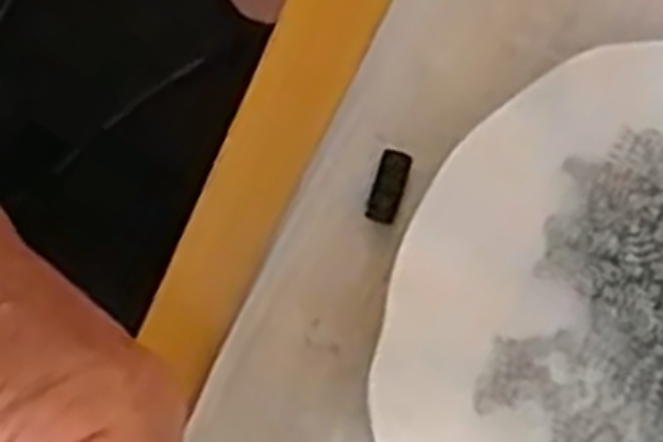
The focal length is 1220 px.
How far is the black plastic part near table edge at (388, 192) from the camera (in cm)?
35.7
